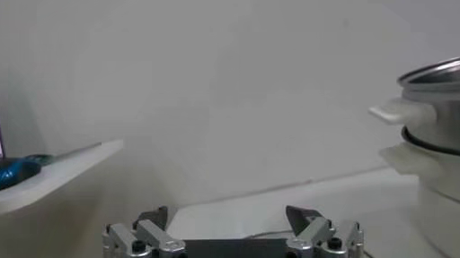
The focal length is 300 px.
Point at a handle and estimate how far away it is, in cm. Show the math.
Position in the image: (402, 111)
Endpoints: (371, 107), (436, 117)
Size in pixels = sqrt((436 - 371)**2 + (117 - 107)**2) = 66 px
Real size ~ 7.7 cm
Depth = focal length * real size / size in pixels = 300 * 7.7 / 66 = 35.0 cm
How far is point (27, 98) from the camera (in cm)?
76.1
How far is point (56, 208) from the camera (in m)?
0.81
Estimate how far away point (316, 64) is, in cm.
63.2
